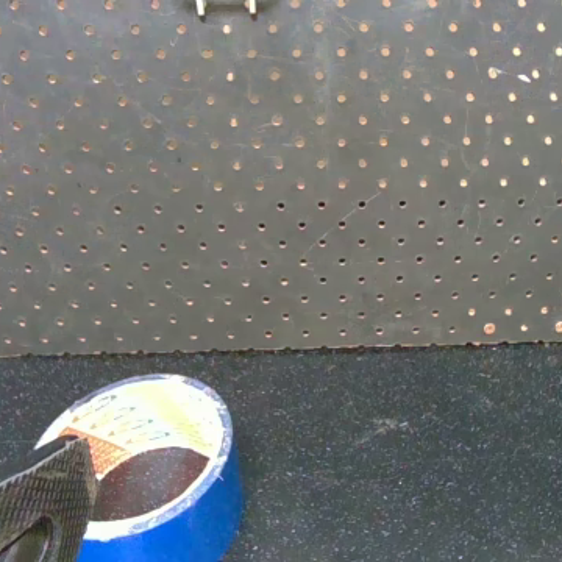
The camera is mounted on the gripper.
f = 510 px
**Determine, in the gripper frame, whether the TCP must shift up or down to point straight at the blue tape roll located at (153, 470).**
Go down.

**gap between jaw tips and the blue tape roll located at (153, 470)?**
Estimated at 215 mm.

